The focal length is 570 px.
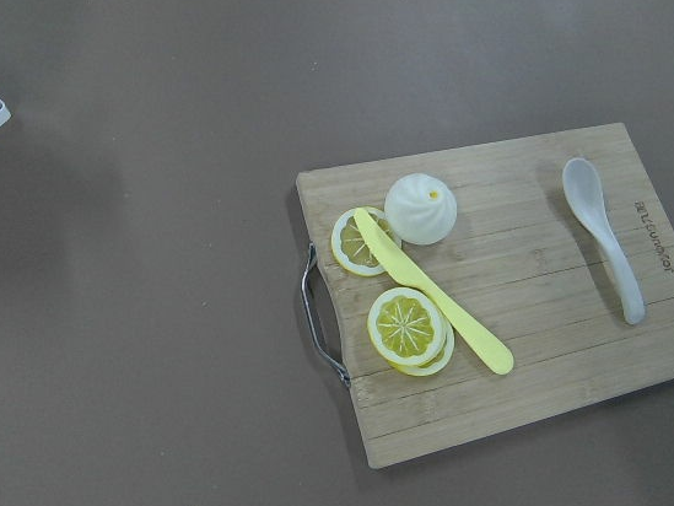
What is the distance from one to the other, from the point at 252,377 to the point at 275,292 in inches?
2.70

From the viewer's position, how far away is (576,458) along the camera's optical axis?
44.8 cm

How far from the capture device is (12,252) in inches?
16.92

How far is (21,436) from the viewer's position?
1.270ft

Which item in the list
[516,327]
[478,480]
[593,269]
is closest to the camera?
[478,480]

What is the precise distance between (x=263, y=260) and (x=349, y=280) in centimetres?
7.1

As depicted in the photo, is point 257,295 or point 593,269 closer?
point 257,295

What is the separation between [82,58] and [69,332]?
0.800 ft

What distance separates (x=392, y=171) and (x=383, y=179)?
12mm

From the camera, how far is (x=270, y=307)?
44.9 centimetres

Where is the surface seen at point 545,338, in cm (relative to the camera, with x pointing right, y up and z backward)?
(17.1, -7.0, -46.8)

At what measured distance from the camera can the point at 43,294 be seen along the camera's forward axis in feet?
1.39

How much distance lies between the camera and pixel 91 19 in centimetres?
51.5

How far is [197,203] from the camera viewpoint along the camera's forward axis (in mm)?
470

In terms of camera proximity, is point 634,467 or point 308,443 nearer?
point 308,443

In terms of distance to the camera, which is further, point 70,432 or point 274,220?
point 274,220

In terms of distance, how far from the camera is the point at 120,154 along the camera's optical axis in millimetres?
473

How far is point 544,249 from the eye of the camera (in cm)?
49.8

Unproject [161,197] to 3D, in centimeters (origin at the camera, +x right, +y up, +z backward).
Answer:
(-14.3, 4.6, -46.6)

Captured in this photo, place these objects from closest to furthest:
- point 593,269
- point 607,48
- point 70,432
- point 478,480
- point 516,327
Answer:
point 70,432 < point 478,480 < point 516,327 < point 593,269 < point 607,48

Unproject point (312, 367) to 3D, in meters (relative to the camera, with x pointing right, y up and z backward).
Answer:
(-0.019, -0.088, -0.438)

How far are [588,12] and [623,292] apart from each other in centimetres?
33.5

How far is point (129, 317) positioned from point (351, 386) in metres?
0.17
